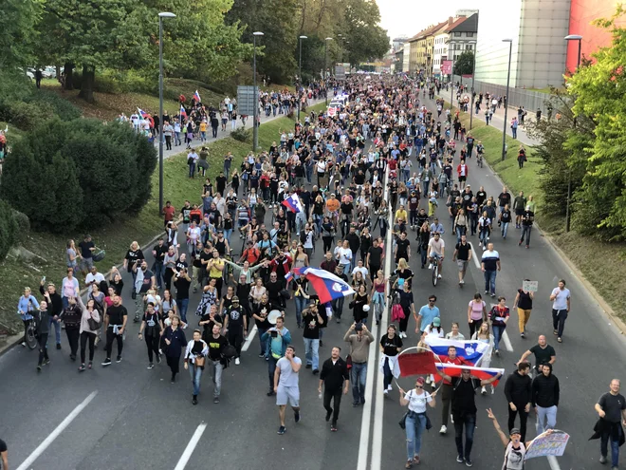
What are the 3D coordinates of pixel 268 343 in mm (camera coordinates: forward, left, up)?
(13516, 768, -1883)

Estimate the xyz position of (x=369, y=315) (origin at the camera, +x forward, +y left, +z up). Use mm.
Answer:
(17562, -1277, -1824)

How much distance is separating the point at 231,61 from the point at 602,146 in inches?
1410

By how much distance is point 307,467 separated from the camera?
10.6 metres

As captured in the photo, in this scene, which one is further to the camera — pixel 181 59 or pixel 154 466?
pixel 181 59

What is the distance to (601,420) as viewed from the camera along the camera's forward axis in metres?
10.9

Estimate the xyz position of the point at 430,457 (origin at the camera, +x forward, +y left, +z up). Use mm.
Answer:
(11016, -1662, -3150)

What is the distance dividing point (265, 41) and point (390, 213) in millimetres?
51221

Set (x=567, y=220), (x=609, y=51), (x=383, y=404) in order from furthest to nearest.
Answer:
(x=567, y=220) > (x=609, y=51) > (x=383, y=404)

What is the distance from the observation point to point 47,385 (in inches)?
525

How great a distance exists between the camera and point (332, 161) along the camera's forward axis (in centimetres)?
3475

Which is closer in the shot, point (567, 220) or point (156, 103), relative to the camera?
point (567, 220)

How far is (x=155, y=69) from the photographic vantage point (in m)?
43.2

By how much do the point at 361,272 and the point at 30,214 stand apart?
34.7 ft

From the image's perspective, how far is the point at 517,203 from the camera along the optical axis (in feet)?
88.9

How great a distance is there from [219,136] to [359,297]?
32.7 m

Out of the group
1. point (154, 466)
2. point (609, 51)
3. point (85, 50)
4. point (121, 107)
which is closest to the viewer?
point (154, 466)

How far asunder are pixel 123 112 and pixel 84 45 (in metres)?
6.67

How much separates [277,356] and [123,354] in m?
3.67

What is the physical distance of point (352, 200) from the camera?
87.0 feet

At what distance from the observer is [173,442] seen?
11266 mm

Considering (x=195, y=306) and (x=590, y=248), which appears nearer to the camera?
(x=195, y=306)

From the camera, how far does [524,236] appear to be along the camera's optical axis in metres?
26.3
